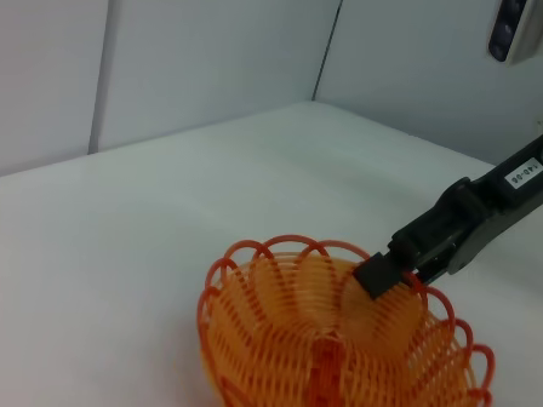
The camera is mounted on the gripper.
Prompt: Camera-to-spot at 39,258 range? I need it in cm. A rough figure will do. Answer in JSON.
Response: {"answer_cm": 43}

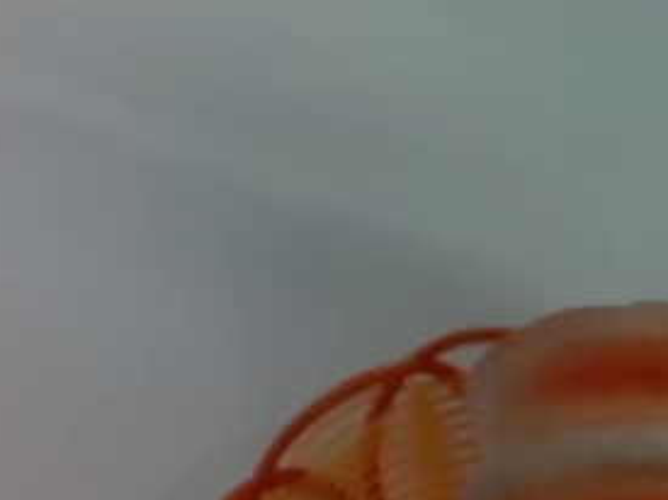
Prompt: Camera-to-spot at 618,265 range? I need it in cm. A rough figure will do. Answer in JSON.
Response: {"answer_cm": 37}

